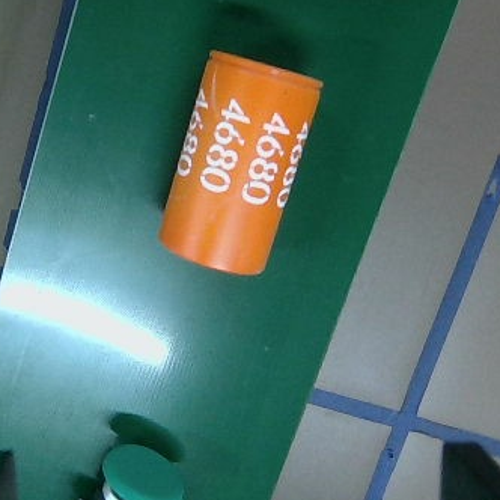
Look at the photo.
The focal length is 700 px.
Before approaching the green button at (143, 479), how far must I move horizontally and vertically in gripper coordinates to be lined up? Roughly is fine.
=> left by 25 millimeters / down by 81 millimeters
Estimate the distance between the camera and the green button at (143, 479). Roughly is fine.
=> about 315 millimeters
